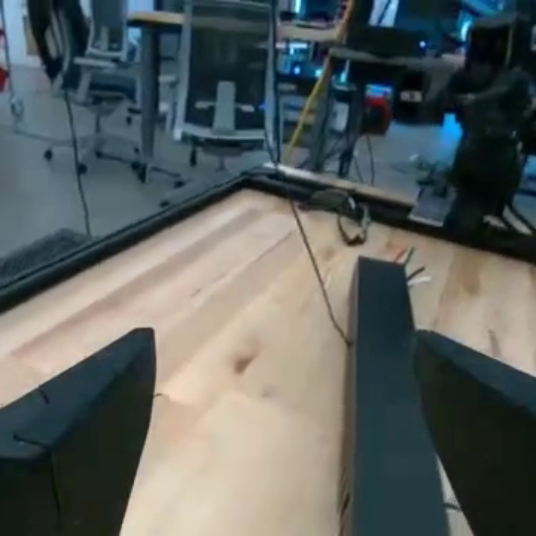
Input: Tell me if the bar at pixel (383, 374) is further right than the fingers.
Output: yes
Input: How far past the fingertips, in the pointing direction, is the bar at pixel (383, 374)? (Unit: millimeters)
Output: 212
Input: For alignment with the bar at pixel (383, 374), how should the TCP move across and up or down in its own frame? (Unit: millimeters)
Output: right by 91, down by 136
